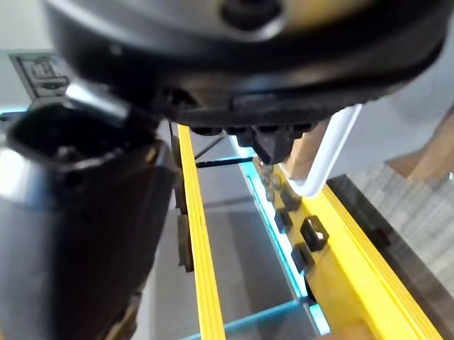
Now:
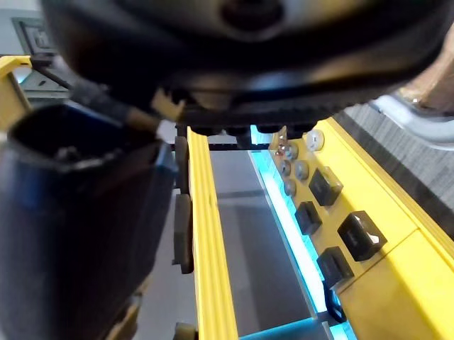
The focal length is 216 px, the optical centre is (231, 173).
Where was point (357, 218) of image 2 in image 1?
[309, 221]
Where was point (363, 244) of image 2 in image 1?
[313, 239]
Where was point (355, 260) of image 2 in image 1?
[313, 251]
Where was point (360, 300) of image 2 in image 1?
[320, 282]
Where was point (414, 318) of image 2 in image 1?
[348, 289]
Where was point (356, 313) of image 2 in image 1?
[320, 293]
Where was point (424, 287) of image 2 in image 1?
[350, 267]
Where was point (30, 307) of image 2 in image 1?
on the gripper
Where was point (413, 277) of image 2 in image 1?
[344, 260]
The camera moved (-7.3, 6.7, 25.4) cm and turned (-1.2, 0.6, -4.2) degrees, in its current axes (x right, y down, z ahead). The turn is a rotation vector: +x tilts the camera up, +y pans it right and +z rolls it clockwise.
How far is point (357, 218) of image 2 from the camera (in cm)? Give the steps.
In image 1: (309, 221)
Lens distortion: small
With the camera's turn undone = (309, 221) rotated by (1.2, -0.6, 4.2) degrees = (303, 222)
Shift in x = 303 − 357 = -54 px
Pixels from centre = 303 − 231 = 72 px
Depth = (focal length × move right − pixels from centre × move ahead) ÷ shift = (216 × (-7.3) − 72 × 25.4) ÷ (-54) = (-1576.8 − 1828.8) ÷ (-54) = -3405.6 ÷ (-54) = 63.1 cm
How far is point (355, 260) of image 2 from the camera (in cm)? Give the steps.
In image 1: (313, 251)
Lens distortion: small
With the camera's turn undone = (313, 251) rotated by (1.2, -0.6, 4.2) degrees = (304, 251)
Shift in x = 304 − 355 = -51 px
Pixels from centre = 304 − 231 = 73 px
Depth = (focal length × move right − pixels from centre × move ahead) ÷ shift = (216 × (-7.3) − 73 × 25.4) ÷ (-51) = (-1576.8 − 1854.2) ÷ (-51) = -3431 ÷ (-51) = 67.3 cm
